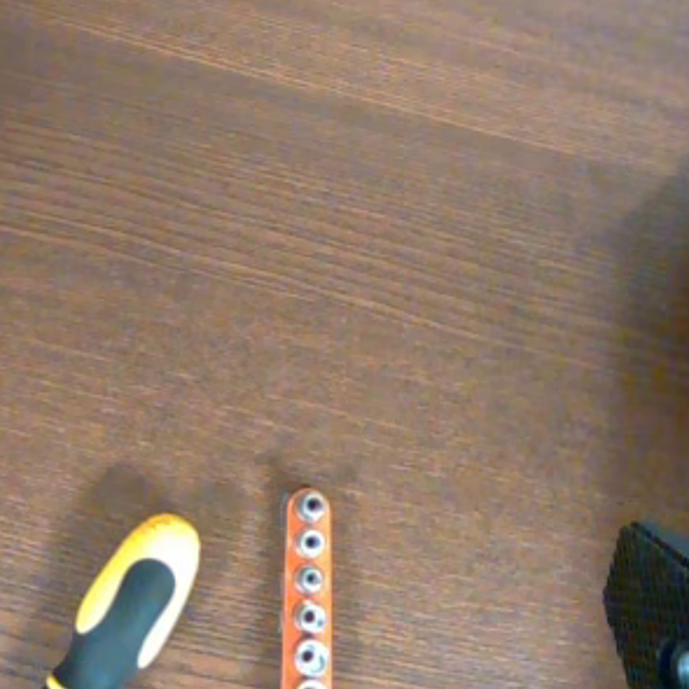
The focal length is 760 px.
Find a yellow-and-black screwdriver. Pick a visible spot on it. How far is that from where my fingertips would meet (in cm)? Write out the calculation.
Where the fingertips would meet: pixel (250, 566), depth: about 9.5 cm
Yellow-and-black screwdriver: pixel (131, 603), depth: about 24.6 cm
Forward = object depth - fingertip depth = 24.6 - 9.5 = 15.1 cm
Right of the fingertips: about -4.0 cm
Down from the fingertips: about 6.6 cm
Total distance = sqrt(forward^2 + right^2 + down^2) = sqrt(15.1^2 + (-4.0)^2 + 6.6^2) = 17.0 cm
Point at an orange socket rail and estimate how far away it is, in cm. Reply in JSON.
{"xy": [309, 510], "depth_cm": 27.3}
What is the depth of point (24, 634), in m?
0.27
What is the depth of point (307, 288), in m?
0.32
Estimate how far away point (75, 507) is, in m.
0.28
